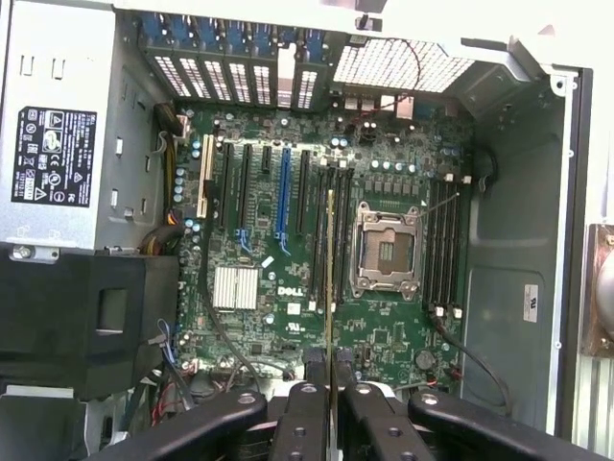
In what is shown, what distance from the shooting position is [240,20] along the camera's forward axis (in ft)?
0.84

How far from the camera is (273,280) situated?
1.318 ft

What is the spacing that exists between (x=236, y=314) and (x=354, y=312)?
0.13 m

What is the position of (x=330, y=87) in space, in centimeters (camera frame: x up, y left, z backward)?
(15.0, -2.5, -38.3)

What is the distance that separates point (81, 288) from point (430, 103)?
36.4 centimetres

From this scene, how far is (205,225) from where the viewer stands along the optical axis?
1.259 ft

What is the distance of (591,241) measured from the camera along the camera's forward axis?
463 millimetres

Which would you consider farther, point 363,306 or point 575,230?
point 363,306

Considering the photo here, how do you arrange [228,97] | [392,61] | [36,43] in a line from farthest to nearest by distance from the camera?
[228,97]
[392,61]
[36,43]

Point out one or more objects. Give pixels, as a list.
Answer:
- ram (329,269)

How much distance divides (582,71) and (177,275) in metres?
0.38

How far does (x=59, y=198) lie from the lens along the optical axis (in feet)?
0.81

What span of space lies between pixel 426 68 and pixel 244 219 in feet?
0.73

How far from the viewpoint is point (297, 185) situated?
15.97 inches

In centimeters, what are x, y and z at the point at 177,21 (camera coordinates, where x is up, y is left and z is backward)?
(15.6, 9.4, -27.4)

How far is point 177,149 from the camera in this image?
0.40 metres

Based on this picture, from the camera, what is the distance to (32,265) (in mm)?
244

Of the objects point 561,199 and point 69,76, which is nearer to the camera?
point 69,76
